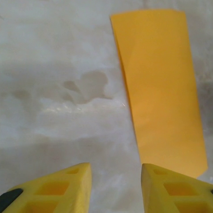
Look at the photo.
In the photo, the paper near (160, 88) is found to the right of the gripper.
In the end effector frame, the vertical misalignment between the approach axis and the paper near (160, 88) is 0.7 cm up.
